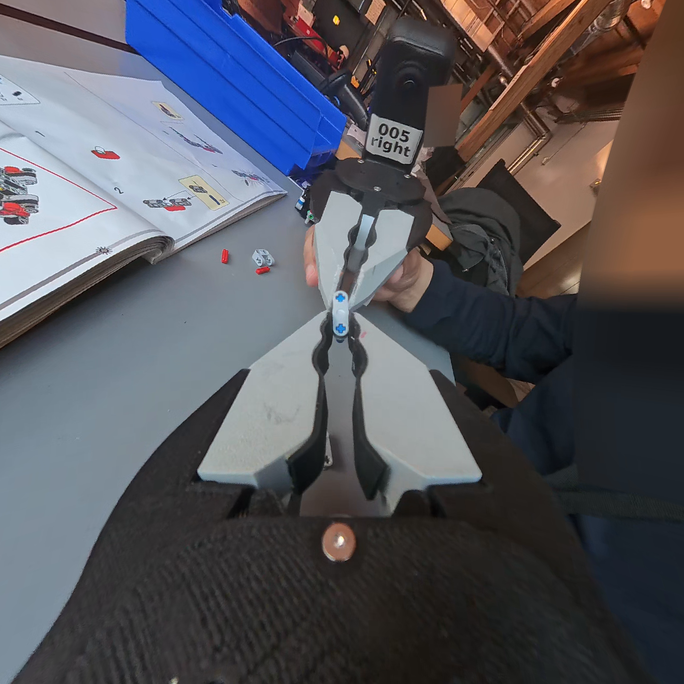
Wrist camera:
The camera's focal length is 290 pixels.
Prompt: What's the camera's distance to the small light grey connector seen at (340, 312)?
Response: Roughly 14 cm.

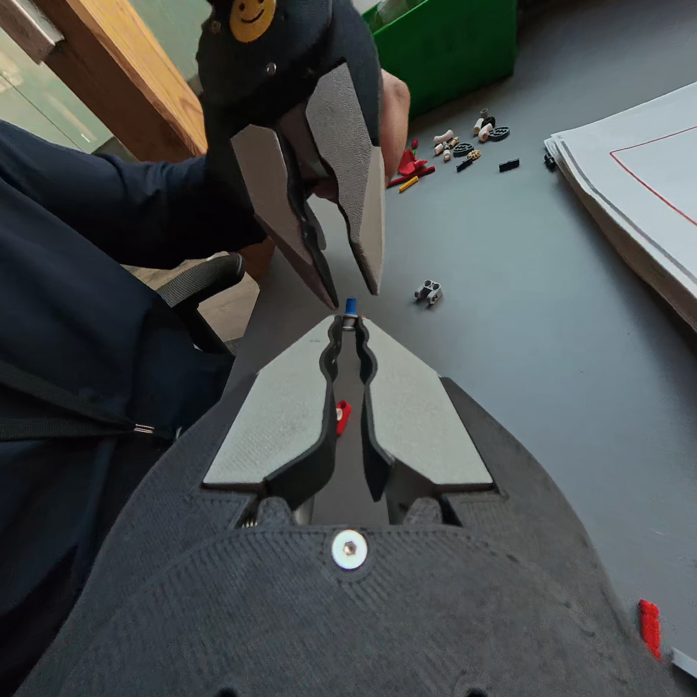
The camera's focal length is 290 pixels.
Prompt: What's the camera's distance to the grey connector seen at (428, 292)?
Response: Roughly 22 cm.

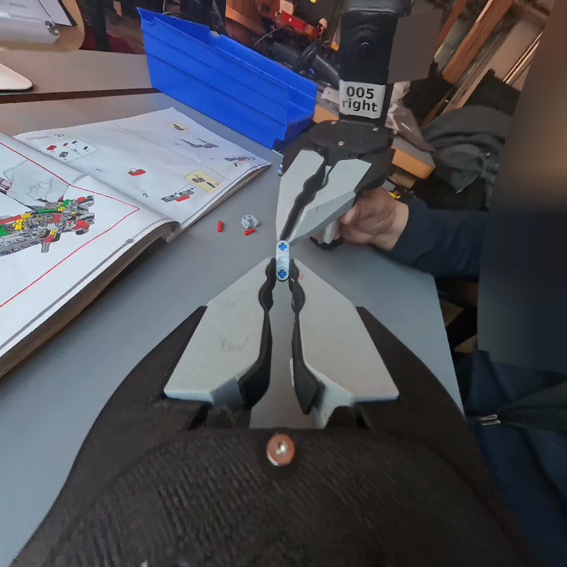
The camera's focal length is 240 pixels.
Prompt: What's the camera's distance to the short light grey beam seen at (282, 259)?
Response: Roughly 14 cm.

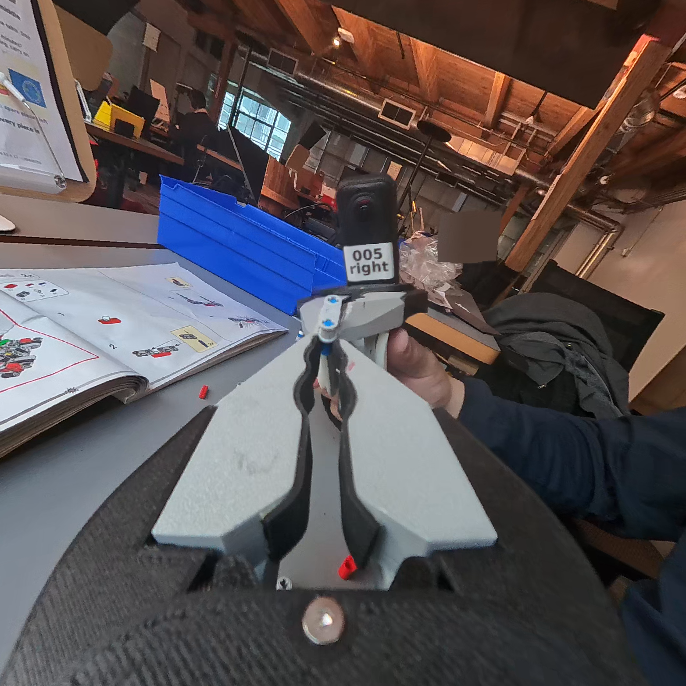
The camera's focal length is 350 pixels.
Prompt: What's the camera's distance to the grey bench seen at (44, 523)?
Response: Roughly 15 cm.

